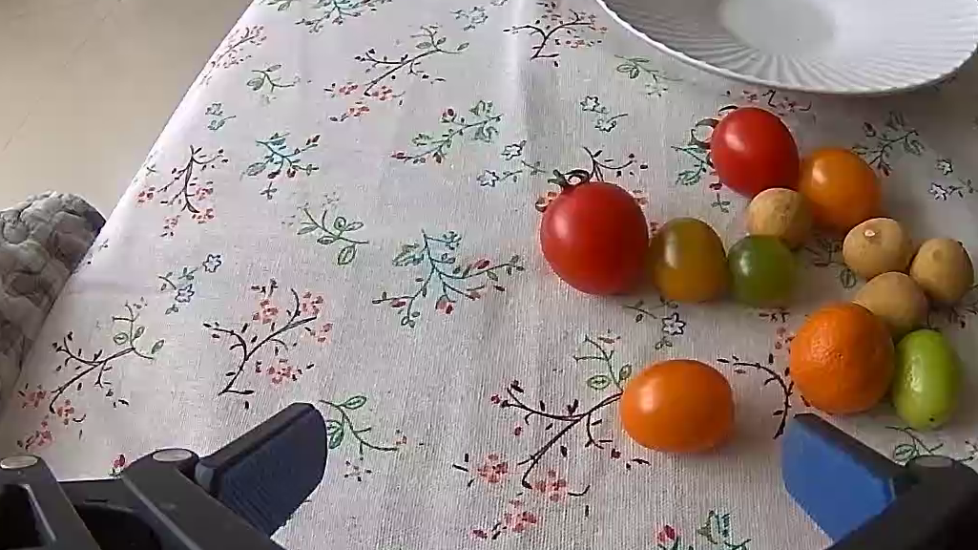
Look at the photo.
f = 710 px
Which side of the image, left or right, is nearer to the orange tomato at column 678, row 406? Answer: right
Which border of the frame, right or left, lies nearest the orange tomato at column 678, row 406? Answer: right
